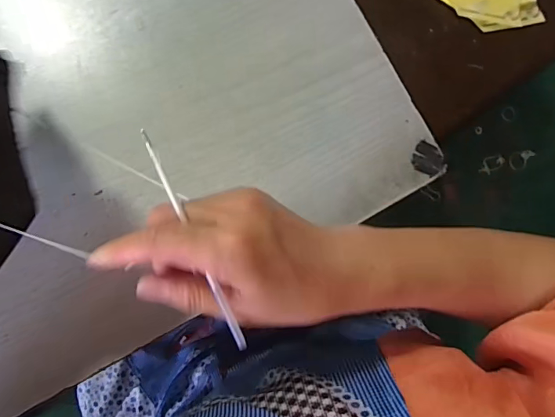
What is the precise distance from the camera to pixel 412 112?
39.8 centimetres

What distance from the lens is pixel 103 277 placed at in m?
0.371

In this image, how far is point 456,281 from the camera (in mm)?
299

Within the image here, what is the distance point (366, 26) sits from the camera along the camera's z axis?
0.400 meters

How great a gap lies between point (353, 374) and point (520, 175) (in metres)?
1.150

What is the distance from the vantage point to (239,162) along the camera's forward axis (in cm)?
37.1

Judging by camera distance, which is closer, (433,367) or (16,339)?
(433,367)

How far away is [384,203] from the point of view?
0.384 m

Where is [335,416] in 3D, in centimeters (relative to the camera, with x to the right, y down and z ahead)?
(3.6, 12.9, 27.3)

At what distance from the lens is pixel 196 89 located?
37.8 centimetres

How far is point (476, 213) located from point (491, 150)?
8.27 inches

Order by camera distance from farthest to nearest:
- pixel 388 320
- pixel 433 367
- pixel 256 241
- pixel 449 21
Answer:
pixel 388 320 → pixel 449 21 → pixel 433 367 → pixel 256 241

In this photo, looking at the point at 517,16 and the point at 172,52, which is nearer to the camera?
the point at 172,52

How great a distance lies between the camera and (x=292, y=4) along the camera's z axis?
0.390 m

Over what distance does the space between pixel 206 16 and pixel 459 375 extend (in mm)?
347

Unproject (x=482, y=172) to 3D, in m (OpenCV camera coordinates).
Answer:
(0.577, -0.100, 1.238)

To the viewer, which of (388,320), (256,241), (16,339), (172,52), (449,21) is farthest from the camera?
(388,320)

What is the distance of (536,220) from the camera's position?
1.186 m

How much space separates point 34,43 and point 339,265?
30.7 centimetres

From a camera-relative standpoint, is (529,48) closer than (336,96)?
No

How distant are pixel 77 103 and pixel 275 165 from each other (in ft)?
0.554

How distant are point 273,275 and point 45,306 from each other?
218 mm

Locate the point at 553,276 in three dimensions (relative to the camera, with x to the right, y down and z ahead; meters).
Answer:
(0.200, 0.049, 0.319)
